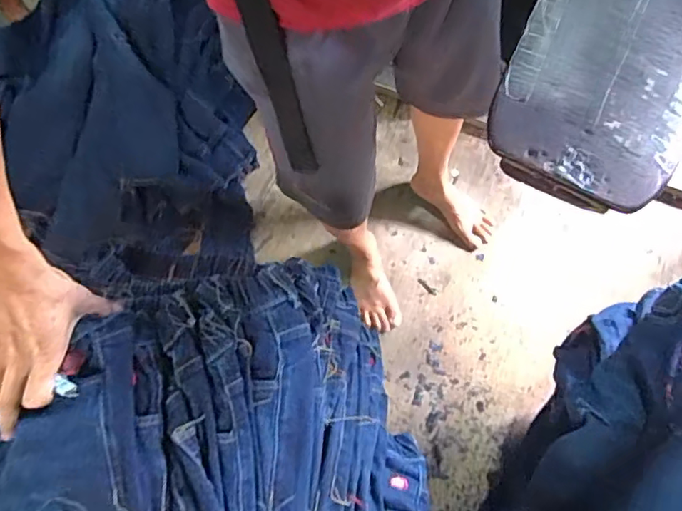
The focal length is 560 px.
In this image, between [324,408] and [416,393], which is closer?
[324,408]

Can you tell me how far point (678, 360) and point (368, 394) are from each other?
388 millimetres

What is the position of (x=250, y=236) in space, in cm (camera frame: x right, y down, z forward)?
(-22.0, -5.4, 144.8)

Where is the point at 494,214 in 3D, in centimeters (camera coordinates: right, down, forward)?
(38.7, -10.4, 136.6)

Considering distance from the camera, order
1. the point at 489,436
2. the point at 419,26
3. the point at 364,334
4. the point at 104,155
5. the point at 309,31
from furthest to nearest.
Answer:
the point at 104,155
the point at 489,436
the point at 364,334
the point at 419,26
the point at 309,31

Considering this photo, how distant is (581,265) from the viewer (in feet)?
4.33

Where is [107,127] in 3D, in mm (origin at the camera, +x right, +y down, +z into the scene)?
(-532, -301, 1355)

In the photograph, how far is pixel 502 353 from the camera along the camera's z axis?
126.1 cm

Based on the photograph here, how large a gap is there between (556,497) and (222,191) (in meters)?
1.02

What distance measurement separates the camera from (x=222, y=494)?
0.59m

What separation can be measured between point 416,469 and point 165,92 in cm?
100.9

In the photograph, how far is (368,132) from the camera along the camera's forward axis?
765 millimetres

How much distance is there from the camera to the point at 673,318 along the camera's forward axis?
0.71 meters

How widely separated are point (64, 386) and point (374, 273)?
0.79m

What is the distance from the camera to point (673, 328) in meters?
0.70

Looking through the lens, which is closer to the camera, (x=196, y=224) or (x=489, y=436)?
(x=489, y=436)

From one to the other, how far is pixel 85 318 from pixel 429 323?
0.82 metres

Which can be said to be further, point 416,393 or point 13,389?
point 416,393

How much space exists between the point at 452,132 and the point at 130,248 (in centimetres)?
78.8

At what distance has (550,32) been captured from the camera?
47.1cm

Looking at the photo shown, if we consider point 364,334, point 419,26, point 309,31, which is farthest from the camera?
point 364,334

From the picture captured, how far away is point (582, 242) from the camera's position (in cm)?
134.4

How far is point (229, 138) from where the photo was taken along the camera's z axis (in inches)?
57.39
